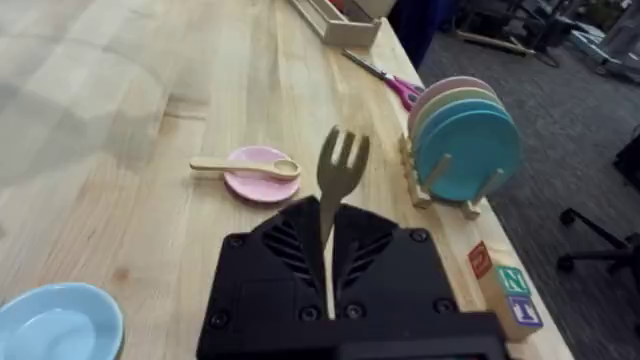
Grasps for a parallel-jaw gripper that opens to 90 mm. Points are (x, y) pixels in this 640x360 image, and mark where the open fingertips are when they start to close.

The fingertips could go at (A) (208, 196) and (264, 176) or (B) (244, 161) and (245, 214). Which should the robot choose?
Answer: B

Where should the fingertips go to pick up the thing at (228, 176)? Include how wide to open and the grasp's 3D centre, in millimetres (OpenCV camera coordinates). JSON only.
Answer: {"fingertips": [[227, 209], [263, 160]], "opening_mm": 79, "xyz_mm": [-78, 8, 369]}

